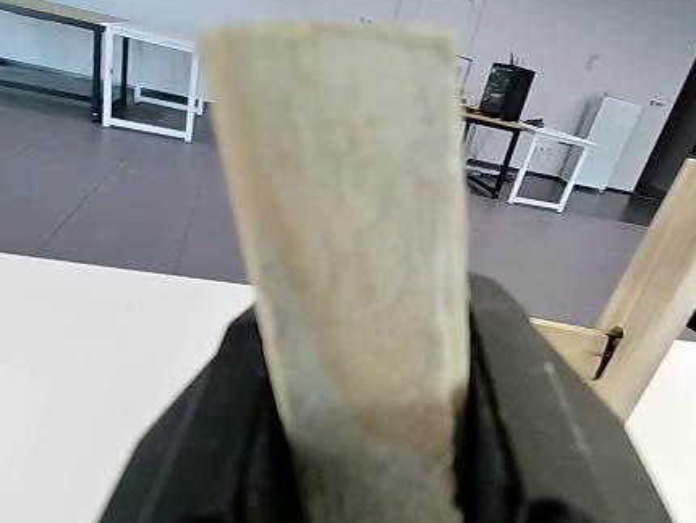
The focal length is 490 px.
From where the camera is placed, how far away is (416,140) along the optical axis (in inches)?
2.22

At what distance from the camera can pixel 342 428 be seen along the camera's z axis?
61 mm

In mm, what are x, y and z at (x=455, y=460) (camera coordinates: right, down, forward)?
(14, 25, 62)

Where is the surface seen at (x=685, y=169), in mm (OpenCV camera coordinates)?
(162, -44, 241)

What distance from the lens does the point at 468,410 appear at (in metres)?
0.061

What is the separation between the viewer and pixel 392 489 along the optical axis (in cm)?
6.3

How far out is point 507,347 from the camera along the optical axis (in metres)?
0.062

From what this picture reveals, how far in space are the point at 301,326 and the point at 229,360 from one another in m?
0.013

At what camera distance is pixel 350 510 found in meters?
0.064

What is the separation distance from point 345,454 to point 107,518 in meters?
0.028

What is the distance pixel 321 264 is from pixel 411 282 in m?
0.011

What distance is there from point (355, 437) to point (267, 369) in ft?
0.046

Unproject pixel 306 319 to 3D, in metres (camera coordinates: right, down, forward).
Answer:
(-0.005, 0.007, 0.058)

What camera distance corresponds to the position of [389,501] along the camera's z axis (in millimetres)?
64

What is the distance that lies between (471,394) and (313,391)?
0.020 meters

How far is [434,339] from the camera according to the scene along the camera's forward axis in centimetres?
5.9

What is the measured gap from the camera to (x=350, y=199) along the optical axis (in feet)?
0.186
